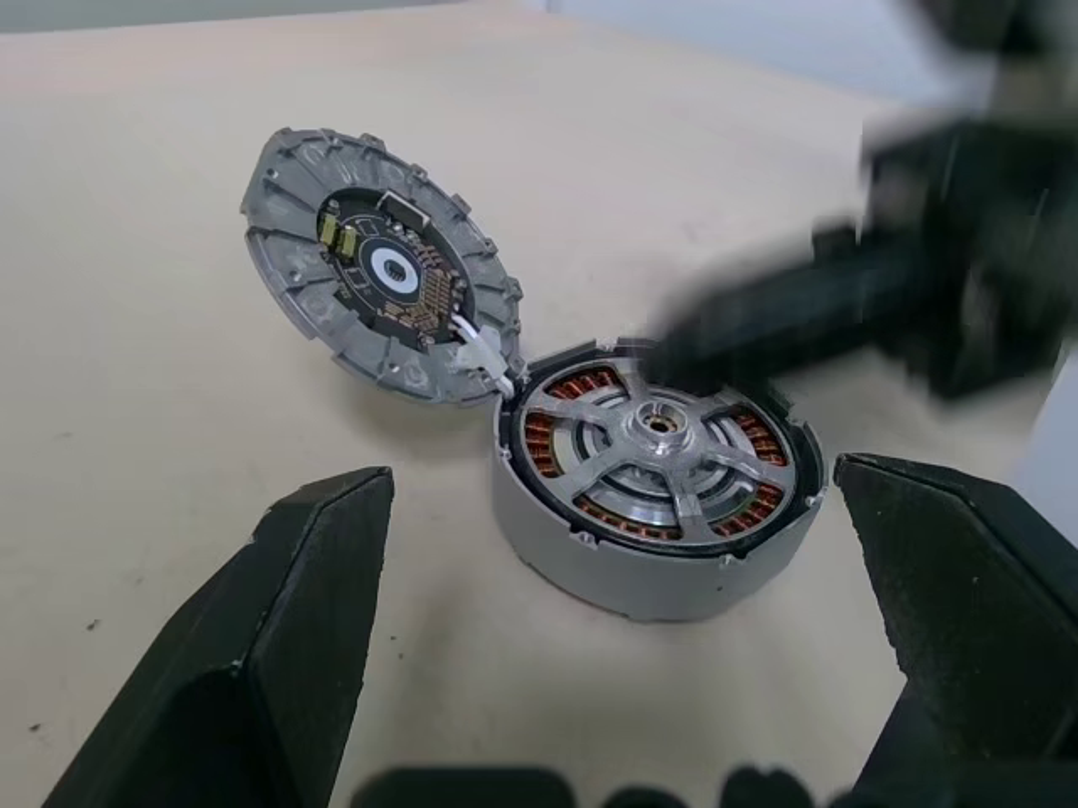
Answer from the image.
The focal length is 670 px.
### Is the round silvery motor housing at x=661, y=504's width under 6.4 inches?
yep

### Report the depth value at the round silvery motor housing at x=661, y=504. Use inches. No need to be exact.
7

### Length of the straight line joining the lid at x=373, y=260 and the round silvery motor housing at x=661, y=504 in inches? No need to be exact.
4

